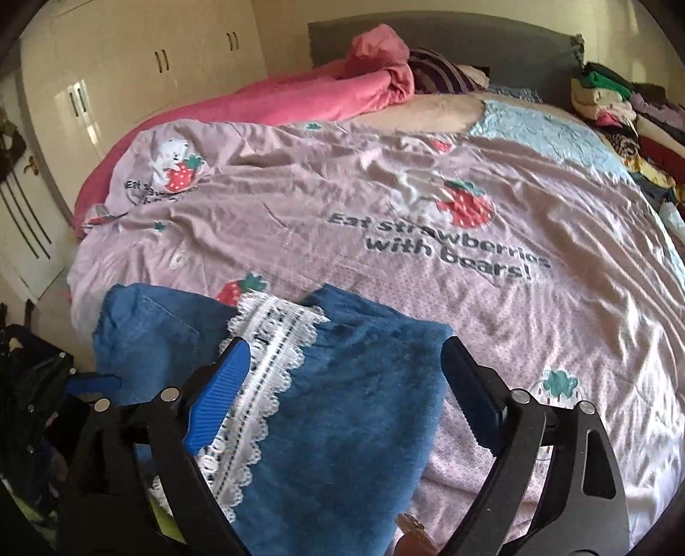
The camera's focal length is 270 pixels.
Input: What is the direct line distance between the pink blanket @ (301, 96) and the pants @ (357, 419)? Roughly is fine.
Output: 83 centimeters.
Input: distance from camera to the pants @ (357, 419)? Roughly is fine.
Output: 15 centimeters.
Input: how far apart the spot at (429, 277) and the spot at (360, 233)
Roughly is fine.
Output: 10 centimeters.
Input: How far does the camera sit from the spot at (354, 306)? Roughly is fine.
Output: 21 centimeters.
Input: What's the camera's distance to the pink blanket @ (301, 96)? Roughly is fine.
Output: 66 centimeters.
